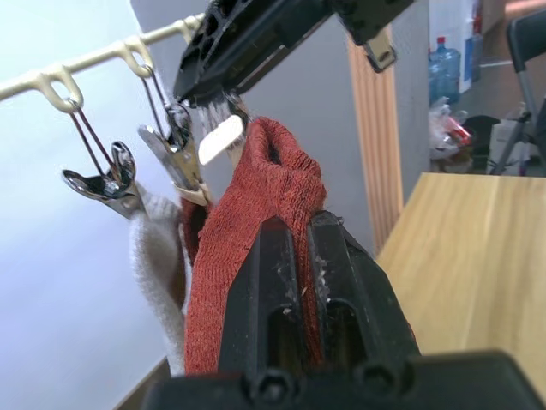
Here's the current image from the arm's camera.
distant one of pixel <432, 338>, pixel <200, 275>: pixel <432, 338>
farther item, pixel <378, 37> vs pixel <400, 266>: pixel <400, 266>
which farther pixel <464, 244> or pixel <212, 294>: pixel <464, 244>
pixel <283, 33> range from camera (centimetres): 11.7
